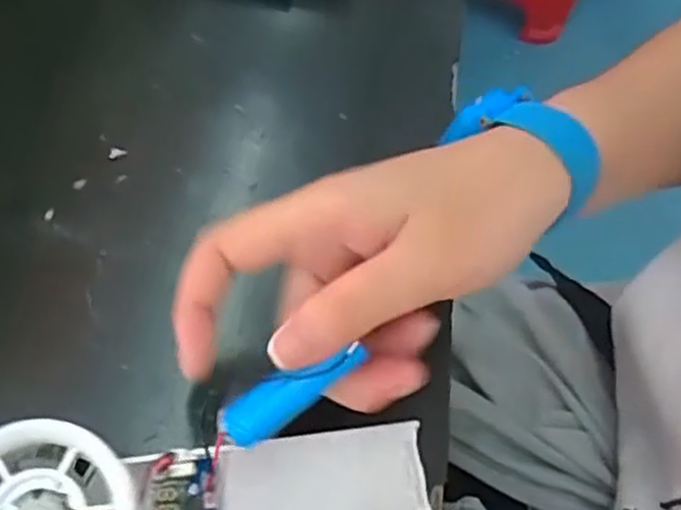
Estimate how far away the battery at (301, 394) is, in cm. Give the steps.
Opposite edges: (219, 440), (364, 345)
True span ≈ 5.4 cm
Span in pixels = √((364 - 219)² + (440 - 345)²) = 173 px
Focal length ≈ 720 px
Depth = focal length × true span / span in pixels = 720 × 5.4 / 173 = 22.5 cm
